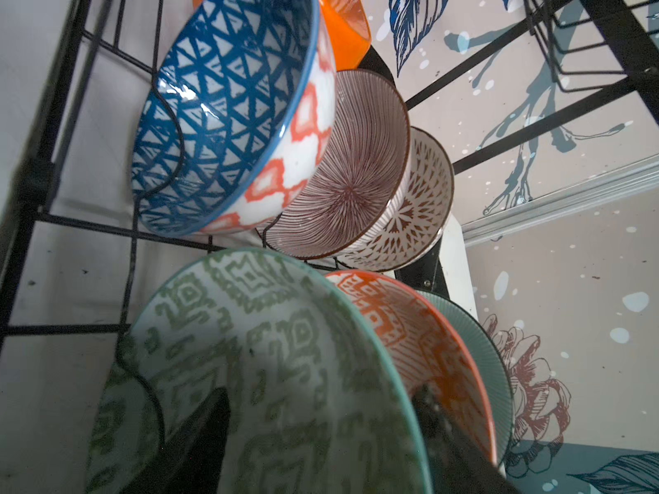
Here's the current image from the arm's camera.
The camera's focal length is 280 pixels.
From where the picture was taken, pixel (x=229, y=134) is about 163 millimetres away.
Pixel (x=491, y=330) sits 614 millimetres from the camera.
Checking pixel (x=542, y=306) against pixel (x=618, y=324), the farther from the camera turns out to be pixel (x=542, y=306).
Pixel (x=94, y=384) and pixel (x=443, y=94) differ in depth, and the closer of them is pixel (x=94, y=384).
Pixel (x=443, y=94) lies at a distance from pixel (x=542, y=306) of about 433 millimetres.
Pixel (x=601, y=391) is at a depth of 466 millimetres.
